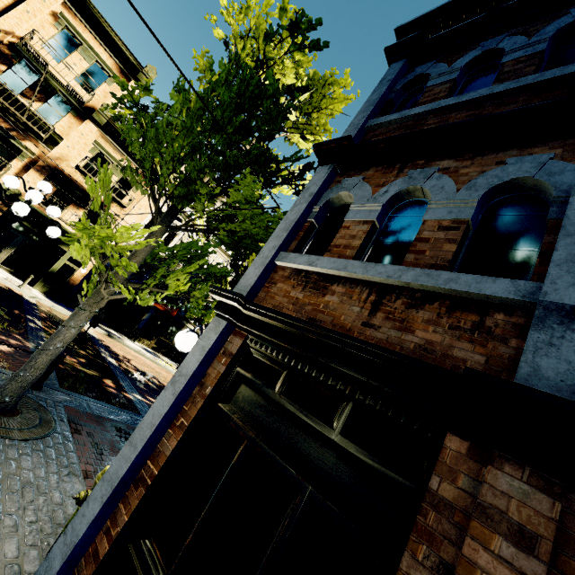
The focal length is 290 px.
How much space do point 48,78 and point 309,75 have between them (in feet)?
57.9

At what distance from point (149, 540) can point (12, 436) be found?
11.1 ft

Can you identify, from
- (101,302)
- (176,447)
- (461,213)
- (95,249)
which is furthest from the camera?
(101,302)

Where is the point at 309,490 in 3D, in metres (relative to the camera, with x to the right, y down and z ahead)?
(0.17, 1.55, 2.20)

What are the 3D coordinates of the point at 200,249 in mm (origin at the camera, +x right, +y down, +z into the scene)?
(-2219, -977, 7359)

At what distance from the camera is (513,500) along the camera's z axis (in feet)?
4.63

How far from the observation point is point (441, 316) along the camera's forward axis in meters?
2.29

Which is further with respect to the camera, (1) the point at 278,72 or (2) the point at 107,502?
(1) the point at 278,72

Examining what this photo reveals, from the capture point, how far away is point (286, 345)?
2908 mm

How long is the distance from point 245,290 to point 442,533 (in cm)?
283

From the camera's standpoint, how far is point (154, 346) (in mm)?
23281

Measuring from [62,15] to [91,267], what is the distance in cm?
1407

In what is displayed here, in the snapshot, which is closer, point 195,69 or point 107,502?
point 107,502

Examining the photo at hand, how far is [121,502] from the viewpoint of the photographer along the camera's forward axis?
2.95m

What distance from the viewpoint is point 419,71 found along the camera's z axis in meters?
4.89

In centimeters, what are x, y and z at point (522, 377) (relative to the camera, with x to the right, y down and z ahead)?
(136, 52, 167)

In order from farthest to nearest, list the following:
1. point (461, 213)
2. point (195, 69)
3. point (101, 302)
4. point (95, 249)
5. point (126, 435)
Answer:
point (126, 435), point (195, 69), point (101, 302), point (95, 249), point (461, 213)

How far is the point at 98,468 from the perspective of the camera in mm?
5074

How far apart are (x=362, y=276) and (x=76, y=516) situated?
3.82m

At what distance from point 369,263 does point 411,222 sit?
0.85 metres

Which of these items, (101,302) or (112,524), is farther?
(101,302)

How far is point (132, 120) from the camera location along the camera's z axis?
573cm

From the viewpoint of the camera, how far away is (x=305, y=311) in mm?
3123
